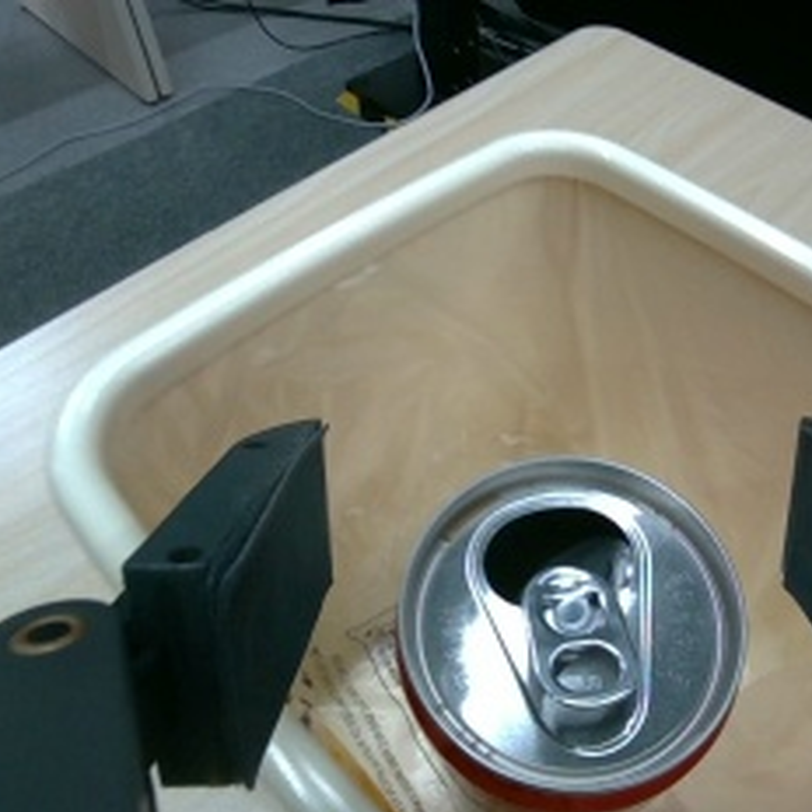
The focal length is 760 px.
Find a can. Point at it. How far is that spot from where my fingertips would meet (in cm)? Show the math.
Where the fingertips would meet: at (568, 470), depth ≈ 11.4 cm
Can: at (572, 607), depth ≈ 9.8 cm
Ahead = object depth − fingertip depth = 9.8 − 11.4 = -1.6 cm
Right of the fingertips ≈ -0.1 cm
Down from the fingertips ≈ 1.7 cm
Straight-line distance = √(ahead² + right² + down²) = √((-1.6)² + (-0.1)² + 1.7²) = 2.3 cm
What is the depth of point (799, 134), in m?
0.46
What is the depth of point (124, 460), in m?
0.14
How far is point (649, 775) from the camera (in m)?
0.09
